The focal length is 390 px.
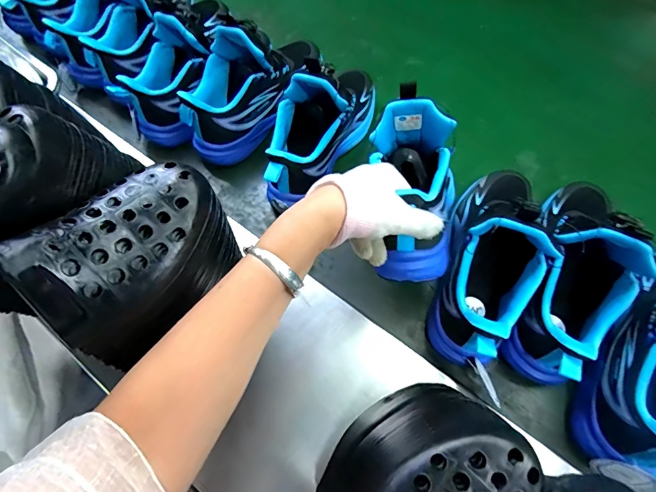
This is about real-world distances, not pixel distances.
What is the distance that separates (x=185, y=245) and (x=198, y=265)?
0.89 inches

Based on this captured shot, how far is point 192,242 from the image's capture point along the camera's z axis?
292 millimetres

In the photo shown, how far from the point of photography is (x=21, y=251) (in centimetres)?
23.5

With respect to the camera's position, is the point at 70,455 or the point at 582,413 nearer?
the point at 70,455

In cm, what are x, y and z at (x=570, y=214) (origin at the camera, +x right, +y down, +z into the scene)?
(27.5, -3.6, 44.2)

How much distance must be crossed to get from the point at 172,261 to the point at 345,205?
0.133 metres

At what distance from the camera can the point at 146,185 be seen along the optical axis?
289 millimetres

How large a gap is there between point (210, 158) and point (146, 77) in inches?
5.79

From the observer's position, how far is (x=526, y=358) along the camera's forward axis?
40.0 centimetres

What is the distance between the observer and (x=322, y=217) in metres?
0.289

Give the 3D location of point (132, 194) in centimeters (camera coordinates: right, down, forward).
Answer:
(-14.3, -3.8, 28.5)

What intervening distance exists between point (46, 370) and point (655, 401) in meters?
0.691

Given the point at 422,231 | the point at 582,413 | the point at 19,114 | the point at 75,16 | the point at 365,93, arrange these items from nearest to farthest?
the point at 19,114
the point at 422,231
the point at 582,413
the point at 365,93
the point at 75,16

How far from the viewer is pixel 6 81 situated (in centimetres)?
33.3

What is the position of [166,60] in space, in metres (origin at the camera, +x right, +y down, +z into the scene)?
(-0.233, -0.268, 0.566)

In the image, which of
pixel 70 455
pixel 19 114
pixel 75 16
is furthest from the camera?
pixel 75 16

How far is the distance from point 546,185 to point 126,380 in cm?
55.1

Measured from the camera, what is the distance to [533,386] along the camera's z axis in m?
0.434

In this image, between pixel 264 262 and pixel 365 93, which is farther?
pixel 365 93

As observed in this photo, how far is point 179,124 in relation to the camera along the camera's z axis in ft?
1.864

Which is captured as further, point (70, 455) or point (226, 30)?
point (226, 30)

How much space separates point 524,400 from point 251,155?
1.551 ft

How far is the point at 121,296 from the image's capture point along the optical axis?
0.265 m
